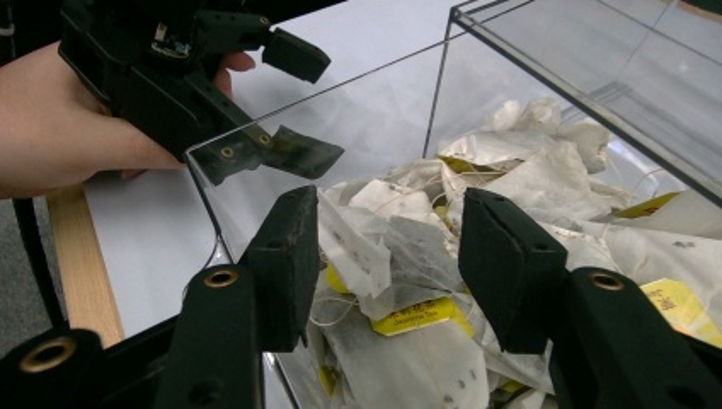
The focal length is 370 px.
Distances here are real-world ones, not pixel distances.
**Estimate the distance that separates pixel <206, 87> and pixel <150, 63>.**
2.4 centimeters

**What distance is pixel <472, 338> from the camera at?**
11.2 centimeters

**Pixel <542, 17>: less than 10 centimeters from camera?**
No

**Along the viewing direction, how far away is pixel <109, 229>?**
21.2 centimeters

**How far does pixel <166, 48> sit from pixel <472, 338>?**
16.7 centimeters

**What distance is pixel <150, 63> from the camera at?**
15.7 centimeters

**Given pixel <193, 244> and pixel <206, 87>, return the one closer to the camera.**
Pixel <206, 87>

